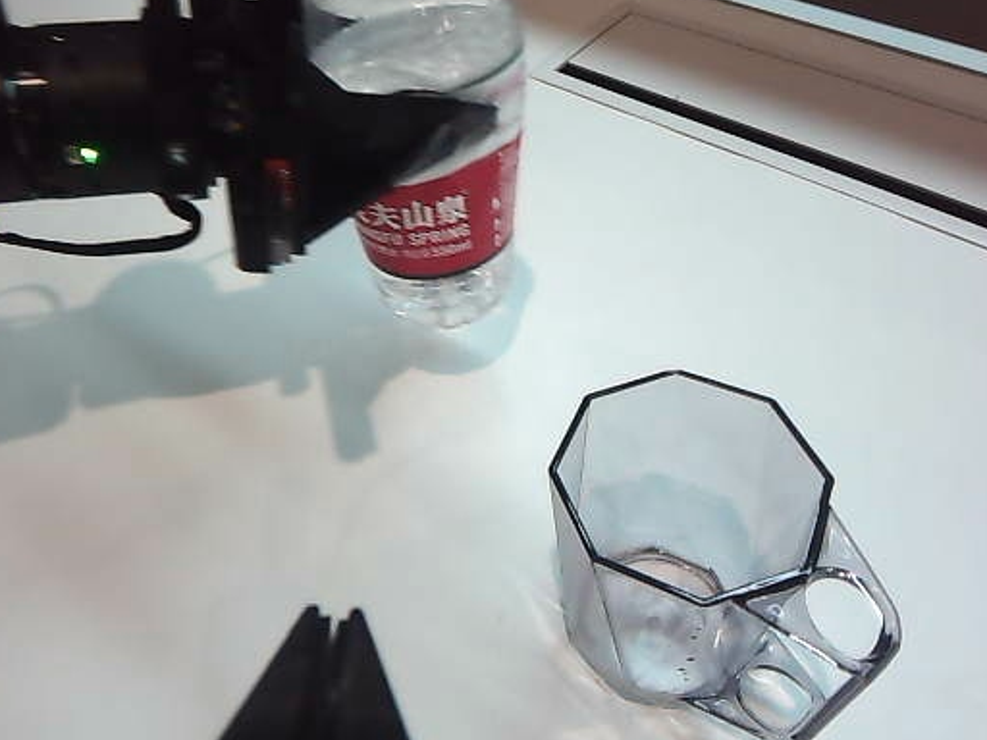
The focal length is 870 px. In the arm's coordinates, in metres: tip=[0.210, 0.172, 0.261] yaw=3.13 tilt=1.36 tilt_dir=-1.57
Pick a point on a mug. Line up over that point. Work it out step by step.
Mug: pixel (700, 540)
Spot straight below the gripper: below the image
Offset right in the image ≈ 0.103 m
Offset up in the image ≈ 0.146 m
Image right, in the arm's axes = (cos(yaw), sin(yaw)) = (cos(3.13), sin(3.13)) = (-1.000, 0.012)
Image up, in the arm's axes = (-sin(yaw), cos(yaw)) = (-0.012, -1.000)
Move = offset right × image right + offset up × image up = 0.103 × (-1.000, 0.012) + 0.146 × (-0.012, -1.000) = (-0.105, -0.145) m
Target = tip + move = (0.210, 0.172) + (-0.105, -0.145) = (0.105, 0.027) m
Distance to move = √((-0.105)² + (-0.145)²) = 0.179 m
Already lined up (within 0.02 m)? 0.179 ≥ 0.02, so no
